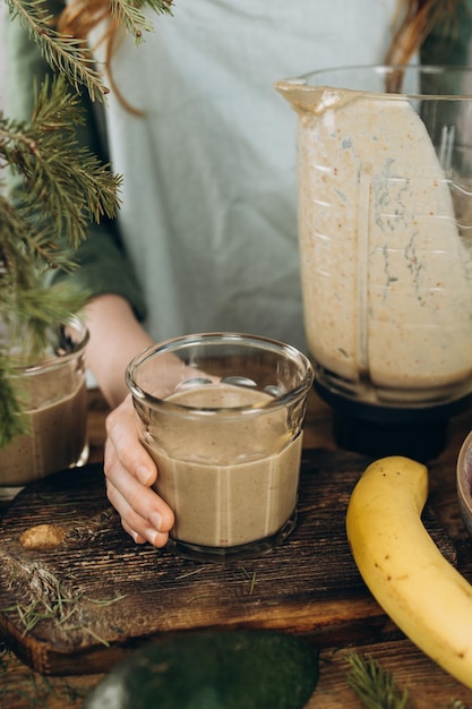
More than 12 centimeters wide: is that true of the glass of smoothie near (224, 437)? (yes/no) no
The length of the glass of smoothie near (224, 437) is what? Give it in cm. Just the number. 10.9
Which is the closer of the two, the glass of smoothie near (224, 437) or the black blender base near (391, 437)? glass of smoothie
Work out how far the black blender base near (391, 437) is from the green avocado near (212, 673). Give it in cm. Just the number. 22.1
